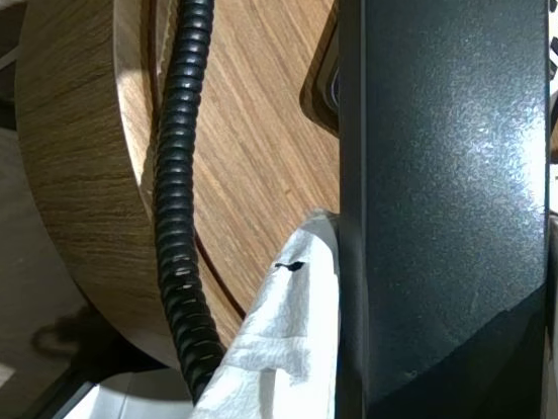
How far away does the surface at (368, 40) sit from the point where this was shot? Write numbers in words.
ten centimetres
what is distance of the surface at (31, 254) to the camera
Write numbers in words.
eighty-three centimetres
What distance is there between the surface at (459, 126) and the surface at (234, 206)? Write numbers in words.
twenty-one centimetres
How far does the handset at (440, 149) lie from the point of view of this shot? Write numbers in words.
ten centimetres
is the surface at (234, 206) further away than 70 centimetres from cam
no
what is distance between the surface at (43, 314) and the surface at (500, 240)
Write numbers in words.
eighty centimetres
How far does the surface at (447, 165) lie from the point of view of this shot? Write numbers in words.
ten centimetres
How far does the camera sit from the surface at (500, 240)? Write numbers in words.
nine centimetres
